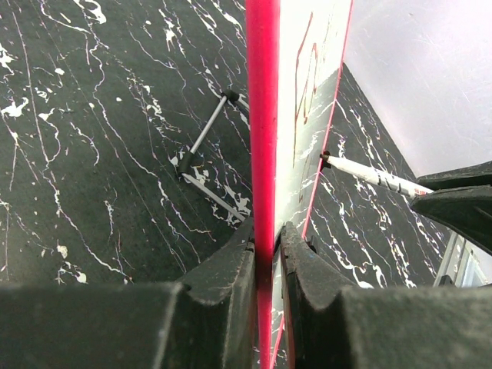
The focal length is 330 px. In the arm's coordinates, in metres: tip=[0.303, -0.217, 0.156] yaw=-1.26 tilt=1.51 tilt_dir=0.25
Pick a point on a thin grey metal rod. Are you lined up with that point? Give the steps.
Thin grey metal rod: pixel (190, 178)
Going straight down, the gripper lands at: (139, 298)
Offset right in the picture ≈ 0.021 m
Offset up in the picture ≈ 0.113 m
Picture right, in the arm's axes = (cos(yaw), sin(yaw)) = (cos(-1.26), sin(-1.26)) = (0.306, -0.952)
Picture up, in the arm's axes = (-sin(yaw), cos(yaw)) = (0.952, 0.306)
Move = offset right × picture right + offset up × picture up = 0.021 × (0.306, -0.952) + 0.113 × (0.952, 0.306) = (0.114, 0.015) m
Goal = tip + move = (0.303, -0.217) + (0.114, 0.015) = (0.417, -0.202) m
Distance to move = √(0.114² + 0.015²) = 0.115 m
Lined up (within 0.02 m)? 0.115 ≥ 0.02, so no
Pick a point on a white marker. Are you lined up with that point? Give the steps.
White marker: pixel (380, 178)
Going straight down, the gripper lands at: (139, 298)
Offset right in the picture ≈ 0.085 m
Offset up in the picture ≈ 0.060 m
Picture right, in the arm's axes = (cos(yaw), sin(yaw)) = (cos(-1.26), sin(-1.26)) = (0.306, -0.952)
Picture up, in the arm's axes = (-sin(yaw), cos(yaw)) = (0.952, 0.306)
Move = offset right × picture right + offset up × picture up = 0.085 × (0.306, -0.952) + 0.060 × (0.952, 0.306) = (0.083, -0.063) m
Goal = tip + move = (0.303, -0.217) + (0.083, -0.063) = (0.386, -0.280) m
Distance to move = √(0.083² + (-0.063)²) = 0.104 m
Lined up (within 0.02 m)? 0.104 ≥ 0.02, so no
